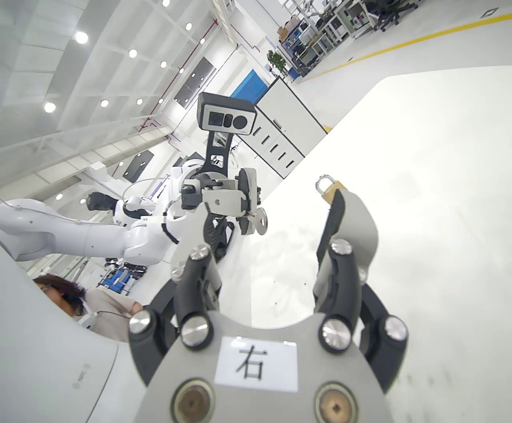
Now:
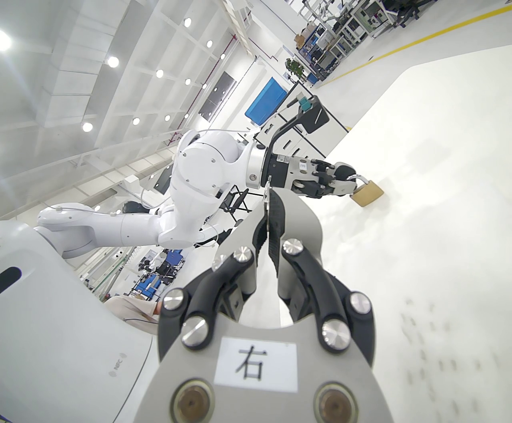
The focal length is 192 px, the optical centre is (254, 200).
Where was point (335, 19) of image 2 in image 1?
[319, 15]
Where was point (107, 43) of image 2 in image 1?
[76, 17]
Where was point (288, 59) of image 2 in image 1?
[270, 51]
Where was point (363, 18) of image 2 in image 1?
[346, 18]
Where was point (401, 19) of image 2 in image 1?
[381, 23]
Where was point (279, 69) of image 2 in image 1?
[261, 61]
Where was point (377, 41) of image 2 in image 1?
[358, 43]
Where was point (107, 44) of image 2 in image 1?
[75, 18]
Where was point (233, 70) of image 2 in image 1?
[212, 56]
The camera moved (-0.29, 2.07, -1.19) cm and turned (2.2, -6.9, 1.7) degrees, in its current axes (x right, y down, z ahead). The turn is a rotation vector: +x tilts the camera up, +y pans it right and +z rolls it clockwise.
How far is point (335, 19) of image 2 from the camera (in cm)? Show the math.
In image 1: (319, 15)
Lens distortion: too large to triangulate
Depth ≈ 439.0 cm
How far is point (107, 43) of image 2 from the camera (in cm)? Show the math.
In image 1: (76, 17)
Lens distortion: too large to triangulate
Depth ≈ 289.4 cm
